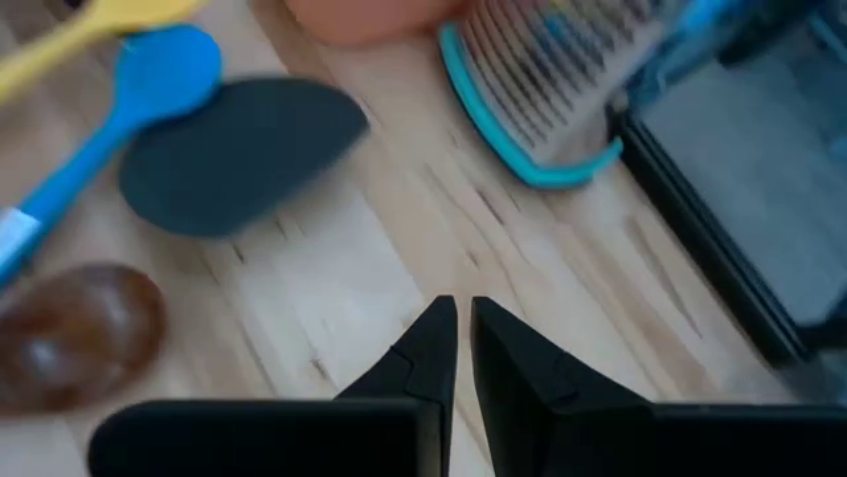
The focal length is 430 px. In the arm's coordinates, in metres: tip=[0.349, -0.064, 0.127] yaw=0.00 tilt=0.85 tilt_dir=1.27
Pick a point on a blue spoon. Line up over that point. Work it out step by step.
Blue spoon: pixel (146, 80)
Going straight down, the gripper lands at: (358, 380)
Offset right in the picture ≈ -0.132 m
Offset up in the picture ≈ 0.146 m
Picture right, in the arm's axes = (cos(yaw), sin(yaw)) = (cos(0.00), sin(0.00)) = (1.000, 0.000)
Picture up, in the arm's axes = (-sin(yaw), cos(yaw)) = (0.000, 1.000)
Move = offset right × picture right + offset up × picture up = -0.132 × (1.000, 0.000) + 0.146 × (0.000, 1.000) = (-0.132, 0.146) m
Target = tip + move = (0.349, -0.064) + (-0.132, 0.146) = (0.217, 0.082) m
Length of the move = √((-0.132)² + 0.146²) = 0.197 m
Already lined up (within 0.02 m)? 0.197 ≥ 0.02, so no
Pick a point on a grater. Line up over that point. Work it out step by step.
Grater: pixel (581, 80)
Going straight down, the gripper lands at: (358, 380)
Offset right in the picture ≈ 0.100 m
Offset up in the picture ≈ 0.158 m
Picture right, in the arm's axes = (cos(yaw), sin(yaw)) = (cos(0.00), sin(0.00)) = (1.000, 0.000)
Picture up, in the arm's axes = (-sin(yaw), cos(yaw)) = (0.000, 1.000)
Move = offset right × picture right + offset up × picture up = 0.100 × (1.000, 0.000) + 0.158 × (0.000, 1.000) = (0.100, 0.158) m
Target = tip + move = (0.349, -0.064) + (0.100, 0.158) = (0.449, 0.094) m
Length of the move = √(0.100² + 0.158²) = 0.187 m
Already lined up (within 0.02 m)? 0.187 ≥ 0.02, so no
